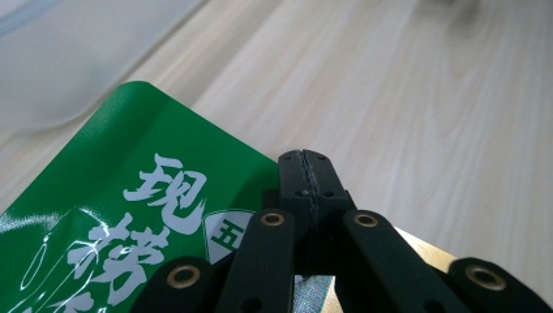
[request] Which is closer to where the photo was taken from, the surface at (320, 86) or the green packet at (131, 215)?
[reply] The green packet at (131, 215) is closer.
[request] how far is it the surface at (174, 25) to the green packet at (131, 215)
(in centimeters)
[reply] It comes to 9.9 centimeters.
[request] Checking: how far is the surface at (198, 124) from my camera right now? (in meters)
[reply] Approximately 0.113 meters.
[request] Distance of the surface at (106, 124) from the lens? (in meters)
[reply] Maybe 0.092 meters.
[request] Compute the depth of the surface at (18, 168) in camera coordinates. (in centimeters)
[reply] About 10.1 centimeters.
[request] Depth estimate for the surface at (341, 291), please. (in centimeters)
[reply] Estimated at 7.4 centimeters.
